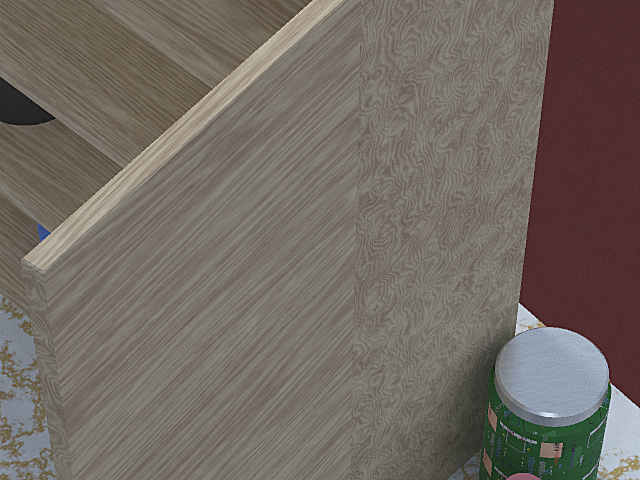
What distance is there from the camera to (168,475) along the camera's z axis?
1.183 metres

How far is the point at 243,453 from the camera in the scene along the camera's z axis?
1257 millimetres

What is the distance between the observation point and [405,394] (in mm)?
1437

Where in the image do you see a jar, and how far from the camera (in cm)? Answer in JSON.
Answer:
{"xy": [546, 407], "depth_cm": 145.1}

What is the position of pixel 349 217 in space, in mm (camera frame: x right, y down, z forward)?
(17, -13, 1221)

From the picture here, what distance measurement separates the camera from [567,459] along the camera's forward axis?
1483mm

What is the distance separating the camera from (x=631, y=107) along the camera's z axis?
2.841 m

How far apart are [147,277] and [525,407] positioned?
47.3cm

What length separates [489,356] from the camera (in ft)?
4.968

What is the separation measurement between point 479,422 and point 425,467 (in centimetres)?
6.1

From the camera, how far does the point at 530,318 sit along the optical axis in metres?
1.688

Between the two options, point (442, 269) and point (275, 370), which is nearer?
point (275, 370)

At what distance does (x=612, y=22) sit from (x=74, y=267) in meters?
2.062

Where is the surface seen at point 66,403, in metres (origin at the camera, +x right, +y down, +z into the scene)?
(-0.126, 0.081, 1.041)

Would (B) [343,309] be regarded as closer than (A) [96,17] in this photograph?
Yes

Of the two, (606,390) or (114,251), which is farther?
(606,390)

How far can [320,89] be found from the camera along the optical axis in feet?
3.640

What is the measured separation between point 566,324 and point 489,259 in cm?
119.2
